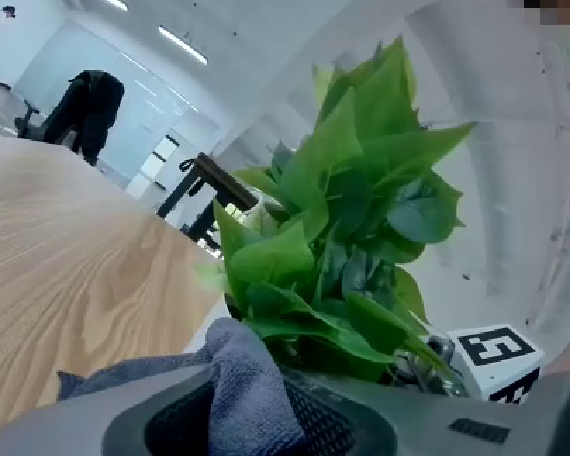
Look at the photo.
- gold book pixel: Can't see any gold book
